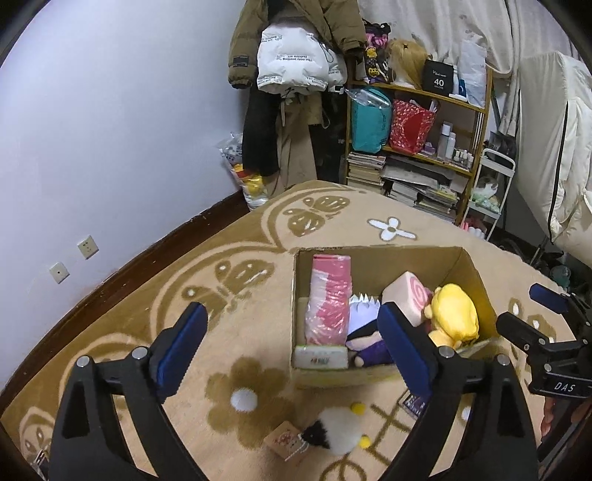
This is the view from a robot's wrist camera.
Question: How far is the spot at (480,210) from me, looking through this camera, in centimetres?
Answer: 82.4 cm

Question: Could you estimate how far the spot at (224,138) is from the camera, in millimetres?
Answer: 1137 mm

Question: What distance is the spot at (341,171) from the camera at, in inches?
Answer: 47.3 in

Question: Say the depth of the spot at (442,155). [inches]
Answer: 35.8 in

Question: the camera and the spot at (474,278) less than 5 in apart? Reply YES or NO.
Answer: NO

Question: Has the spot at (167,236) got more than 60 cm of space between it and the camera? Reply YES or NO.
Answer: YES

